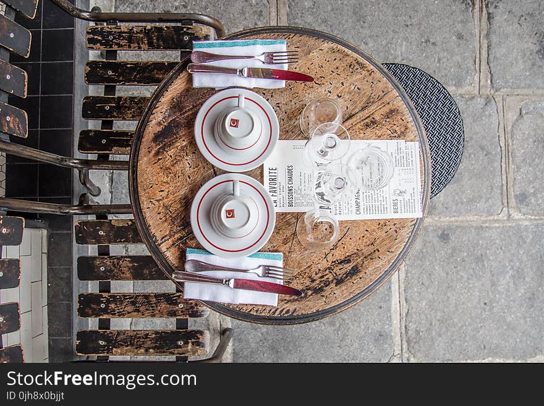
Which sits further from the lens, the spot at pixel [106, 132] or the white cloth napkin at [230, 291]? spot at pixel [106, 132]
What's the distance from my viewpoint to the paper menu at [365, 201]? (in cm) Digits only. 119.6
I'm checking: the dinner fork at [258, 270] further than 200 centimetres from the camera? Nope
Please tell me the depth of the table knife at [237, 283] as seen from the camera. (in cm) Digits only. 115.3
What depth does the camera see the white ceramic cup at [237, 128] at? (in cm) Digits only. 112.6
